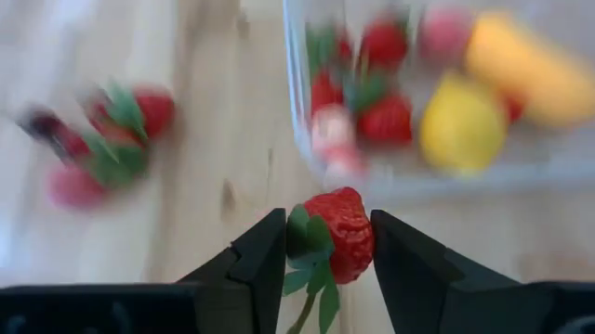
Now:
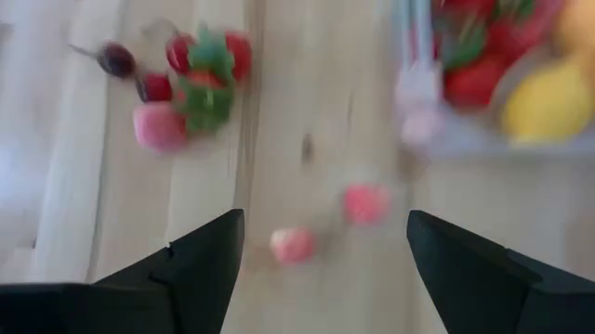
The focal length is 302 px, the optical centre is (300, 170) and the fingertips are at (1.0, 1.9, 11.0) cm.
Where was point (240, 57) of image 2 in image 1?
[155, 113]
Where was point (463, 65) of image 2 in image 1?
[369, 106]
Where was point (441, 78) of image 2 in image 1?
[350, 120]
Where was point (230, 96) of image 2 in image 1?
[145, 152]
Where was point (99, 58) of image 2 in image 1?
[22, 123]
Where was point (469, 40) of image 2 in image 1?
[369, 82]
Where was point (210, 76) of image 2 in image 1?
[124, 133]
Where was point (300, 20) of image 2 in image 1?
[225, 77]
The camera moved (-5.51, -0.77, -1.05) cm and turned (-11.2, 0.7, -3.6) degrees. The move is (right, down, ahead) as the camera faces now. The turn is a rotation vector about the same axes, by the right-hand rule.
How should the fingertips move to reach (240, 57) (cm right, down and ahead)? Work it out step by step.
Same point in image 1: (155, 113)
Lens distortion: small
With the camera's turn undone = (155, 113) rotated by (11.2, -0.7, 3.6) degrees = (147, 38)
Shift in x = 147 - 240 = -93 px
Pixels from centre = 147 - 300 = -153 px
Depth = (focal length × move right - pixels from centre × move ahead) / shift = (302 × (-5.51) - (-153) × (-1.05)) / (-93) = (-1664.02 - 160.65) / (-93) = -1824.67 / (-93) = 19.6 cm
Right of the camera = (x - centre x) × depth / focal length = (240 - 300) × 19.6 / 302 = -3.9 cm
Down from the camera = (y - centre y) × depth / focal length = (57 - 170) × 19.6 / 302 = -7.3 cm
Offset = (right, down, depth) - fingertips = (-3.9, -7.3, 19.6) - (1.0, 1.9, 11.0) = (-4.9, -9.2, 8.6) cm
If I closed now, would that point be between the fingertips? no
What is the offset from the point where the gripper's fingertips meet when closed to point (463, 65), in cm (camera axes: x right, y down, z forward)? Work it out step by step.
Same point in image 1: (369, 106)
Lens distortion: small
With the camera's turn undone = (369, 106) rotated by (11.2, -0.7, 3.6) degrees = (375, 46)
Shift in x = 375 - 463 = -88 px
Pixels from centre = 375 - 300 = 75 px
Depth = (focal length × move right - pixels from centre × move ahead) / shift = (302 × (-5.51) - 75 × (-1.05)) / (-88) = (-1664.02 - (-78.75)) / (-88) = -1585.27 / (-88) = 18.0 cm
Right of the camera = (x - centre x) × depth / focal length = (463 - 300) × 18.0 / 302 = 9.7 cm
Down from the camera = (y - centre y) × depth / focal length = (65 - 170) × 18.0 / 302 = -6.3 cm
Offset = (right, down, depth) - fingertips = (9.7, -6.3, 18.0) - (1.0, 1.9, 11.0) = (8.7, -8.2, 7.0) cm
If I closed now, would that point be between the fingertips? no
